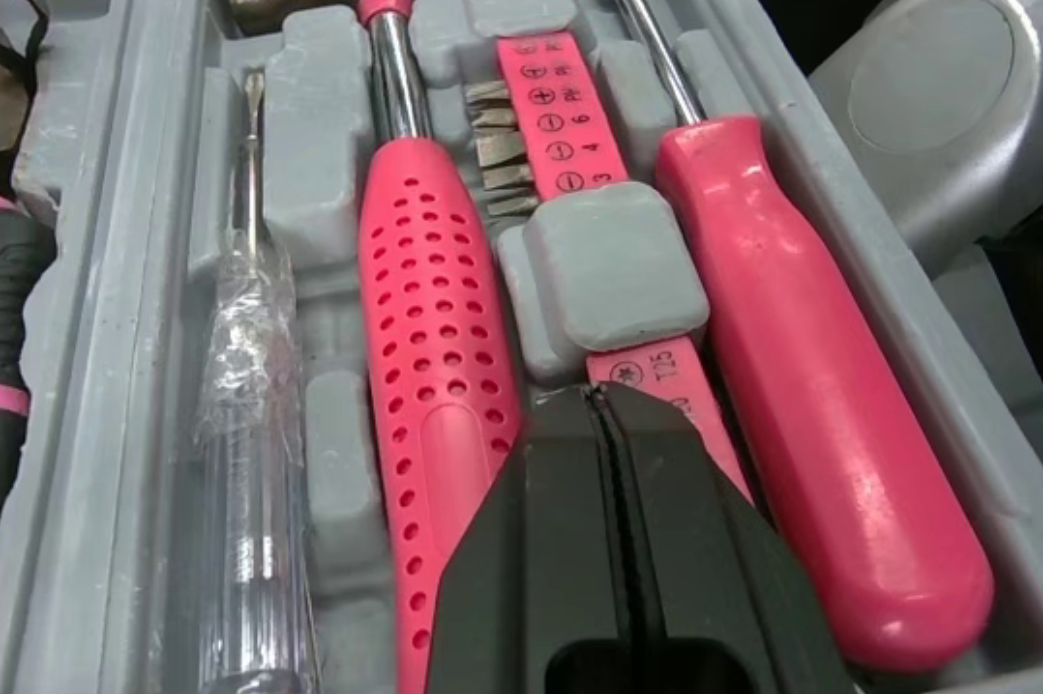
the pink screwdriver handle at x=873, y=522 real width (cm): 2
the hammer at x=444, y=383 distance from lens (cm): 11
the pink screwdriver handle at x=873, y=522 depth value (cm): 9
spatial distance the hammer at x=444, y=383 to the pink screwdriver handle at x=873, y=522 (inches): 2
